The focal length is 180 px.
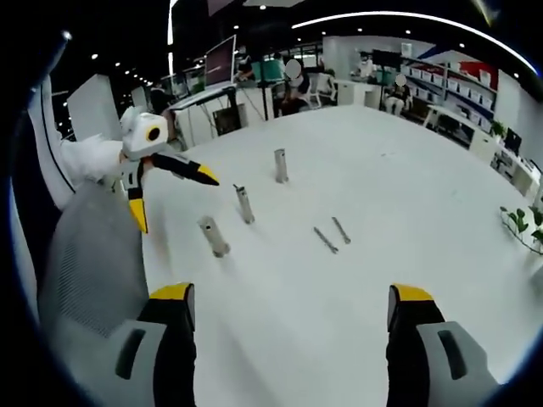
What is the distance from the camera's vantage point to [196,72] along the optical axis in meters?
3.39

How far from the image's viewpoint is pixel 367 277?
194 mm

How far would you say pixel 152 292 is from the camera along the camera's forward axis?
191 mm

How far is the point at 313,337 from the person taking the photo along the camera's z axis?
0.496 feet

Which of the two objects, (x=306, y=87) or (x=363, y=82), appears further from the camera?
(x=363, y=82)

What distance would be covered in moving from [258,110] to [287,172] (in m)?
2.00

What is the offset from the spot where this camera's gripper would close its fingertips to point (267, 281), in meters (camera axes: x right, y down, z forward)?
(-0.022, 0.029, 0.080)

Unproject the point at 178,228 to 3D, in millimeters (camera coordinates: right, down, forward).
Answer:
(-185, 38, 282)

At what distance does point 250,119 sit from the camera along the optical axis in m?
2.06

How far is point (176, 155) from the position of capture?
269 mm

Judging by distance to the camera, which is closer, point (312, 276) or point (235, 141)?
point (312, 276)

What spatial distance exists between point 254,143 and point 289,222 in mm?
334

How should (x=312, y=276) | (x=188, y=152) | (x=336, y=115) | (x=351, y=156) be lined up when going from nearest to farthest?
(x=312, y=276) < (x=351, y=156) < (x=188, y=152) < (x=336, y=115)

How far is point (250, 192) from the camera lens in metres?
0.34

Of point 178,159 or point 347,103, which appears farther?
point 347,103

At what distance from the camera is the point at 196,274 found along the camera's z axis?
216mm

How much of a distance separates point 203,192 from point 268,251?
0.21 m

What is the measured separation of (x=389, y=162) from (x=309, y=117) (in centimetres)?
42.8

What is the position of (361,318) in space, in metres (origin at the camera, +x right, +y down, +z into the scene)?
(0.088, 0.123, 0.158)

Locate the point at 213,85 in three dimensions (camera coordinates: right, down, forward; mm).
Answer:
(-347, -613, 702)

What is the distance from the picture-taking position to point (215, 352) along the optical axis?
13.9 centimetres

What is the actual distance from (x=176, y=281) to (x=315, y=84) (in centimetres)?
297.7

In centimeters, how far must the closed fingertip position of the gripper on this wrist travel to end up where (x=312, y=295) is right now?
8.0

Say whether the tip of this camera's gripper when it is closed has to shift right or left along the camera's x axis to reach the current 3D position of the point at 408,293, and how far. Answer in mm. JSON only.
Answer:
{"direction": "right", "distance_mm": 68}

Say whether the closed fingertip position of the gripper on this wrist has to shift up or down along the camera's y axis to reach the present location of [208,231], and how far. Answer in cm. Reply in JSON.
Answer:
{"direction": "up", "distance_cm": 3.4}

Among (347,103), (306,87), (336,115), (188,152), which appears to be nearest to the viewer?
(188,152)

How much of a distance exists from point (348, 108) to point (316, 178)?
0.71m
